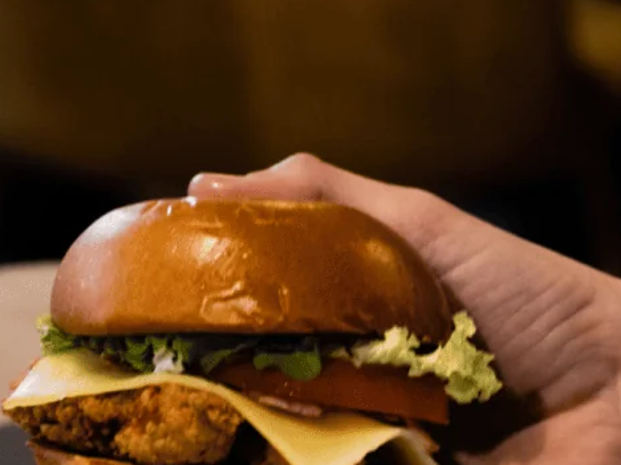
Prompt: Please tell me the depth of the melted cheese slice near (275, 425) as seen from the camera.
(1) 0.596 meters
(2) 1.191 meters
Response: 1

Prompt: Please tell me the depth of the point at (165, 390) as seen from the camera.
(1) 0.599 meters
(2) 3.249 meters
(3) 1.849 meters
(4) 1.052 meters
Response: 1

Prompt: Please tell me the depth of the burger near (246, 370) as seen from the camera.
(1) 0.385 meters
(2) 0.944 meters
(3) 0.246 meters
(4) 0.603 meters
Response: 4

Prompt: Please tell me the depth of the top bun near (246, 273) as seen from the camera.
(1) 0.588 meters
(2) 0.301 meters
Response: 1

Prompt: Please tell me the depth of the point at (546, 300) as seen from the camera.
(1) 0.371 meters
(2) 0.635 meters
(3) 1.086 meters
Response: 2

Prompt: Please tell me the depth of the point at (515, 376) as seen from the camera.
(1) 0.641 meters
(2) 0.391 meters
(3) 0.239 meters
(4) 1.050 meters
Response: 1

